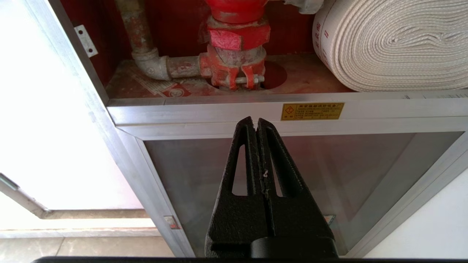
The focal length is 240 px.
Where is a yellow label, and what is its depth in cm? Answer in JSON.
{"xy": [312, 111], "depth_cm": 36.0}
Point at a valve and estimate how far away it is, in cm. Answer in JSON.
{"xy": [238, 33], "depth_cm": 32.3}
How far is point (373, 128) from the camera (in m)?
0.39
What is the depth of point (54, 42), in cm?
28.0
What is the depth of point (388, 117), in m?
0.37
